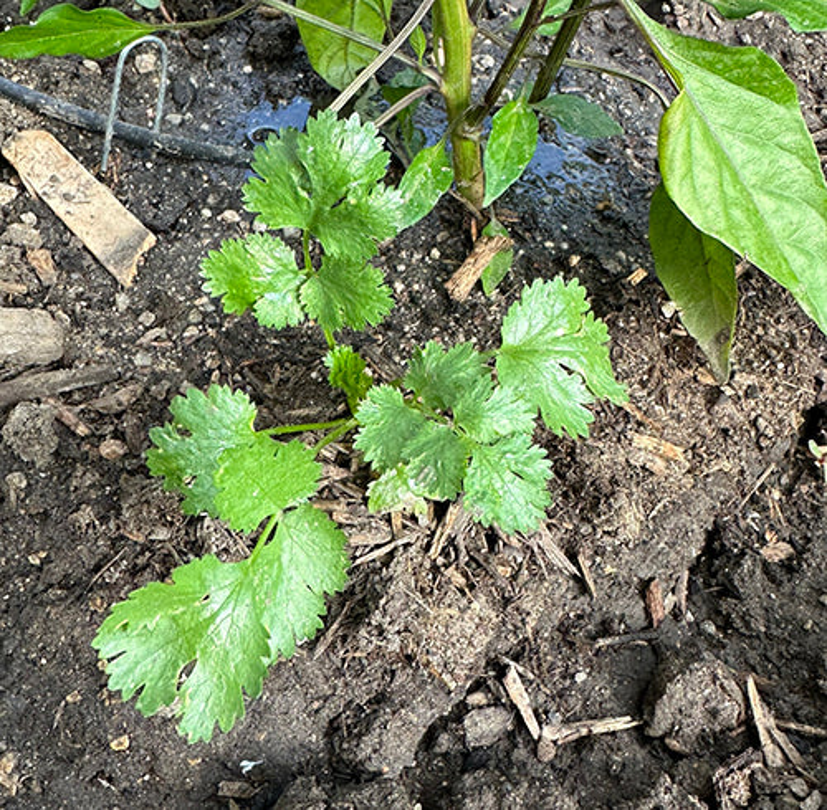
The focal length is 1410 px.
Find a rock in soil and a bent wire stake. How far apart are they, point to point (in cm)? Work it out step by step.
Rock in soil: at (693, 703), depth ≈ 37.8 cm
Bent wire stake: at (118, 93), depth ≈ 46.5 cm
Difference across the image ≈ 25.1 cm
Depth difference = 46.5 - 37.8 = 8.7 cm
Distance = √(difference across the image² + depth difference²) = √(25.1² + 8.7²) = 26.6 cm
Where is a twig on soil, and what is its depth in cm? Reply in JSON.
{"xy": [578, 733], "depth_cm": 38.1}
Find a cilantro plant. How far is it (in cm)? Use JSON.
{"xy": [386, 420], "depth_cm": 36.2}
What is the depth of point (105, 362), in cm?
42.1
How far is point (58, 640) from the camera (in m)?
0.38
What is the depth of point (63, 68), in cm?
47.5
